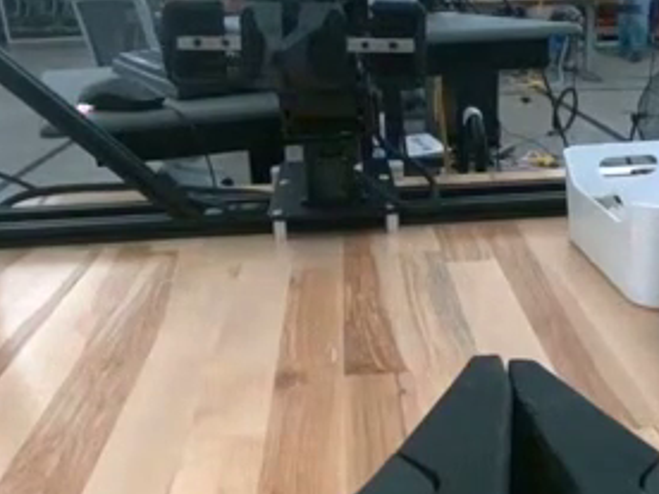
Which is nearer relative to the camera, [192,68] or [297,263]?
[192,68]

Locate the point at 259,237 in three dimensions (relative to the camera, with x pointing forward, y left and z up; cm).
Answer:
(76.0, 6.4, 0.9)

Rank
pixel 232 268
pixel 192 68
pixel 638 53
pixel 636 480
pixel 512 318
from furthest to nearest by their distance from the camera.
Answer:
pixel 638 53, pixel 232 268, pixel 192 68, pixel 512 318, pixel 636 480

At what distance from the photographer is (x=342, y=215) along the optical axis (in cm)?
74.7

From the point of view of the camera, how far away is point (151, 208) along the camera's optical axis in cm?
79.9

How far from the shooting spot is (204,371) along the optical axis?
0.513m

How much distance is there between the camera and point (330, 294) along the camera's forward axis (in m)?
0.615

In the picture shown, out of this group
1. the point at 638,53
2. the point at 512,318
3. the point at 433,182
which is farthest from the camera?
the point at 638,53

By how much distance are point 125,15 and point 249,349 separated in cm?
280.9

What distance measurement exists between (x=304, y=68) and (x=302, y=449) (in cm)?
25.8

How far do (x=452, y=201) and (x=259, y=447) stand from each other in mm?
408

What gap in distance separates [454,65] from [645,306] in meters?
0.677

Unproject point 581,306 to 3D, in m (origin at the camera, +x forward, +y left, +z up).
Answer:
(0.560, -0.188, -0.044)

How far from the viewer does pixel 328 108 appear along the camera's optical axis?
0.722 metres

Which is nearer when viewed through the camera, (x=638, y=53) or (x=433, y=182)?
(x=433, y=182)

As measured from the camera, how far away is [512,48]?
3.821 ft

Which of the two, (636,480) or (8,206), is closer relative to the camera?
(636,480)

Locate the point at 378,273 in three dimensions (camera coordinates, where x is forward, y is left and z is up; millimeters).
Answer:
(652, -43, -22)

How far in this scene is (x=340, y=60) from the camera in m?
0.568

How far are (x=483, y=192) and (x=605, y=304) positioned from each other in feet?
0.896

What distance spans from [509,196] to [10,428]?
0.499 meters

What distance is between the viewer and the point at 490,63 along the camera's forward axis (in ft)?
3.830

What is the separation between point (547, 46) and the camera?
1.182 meters
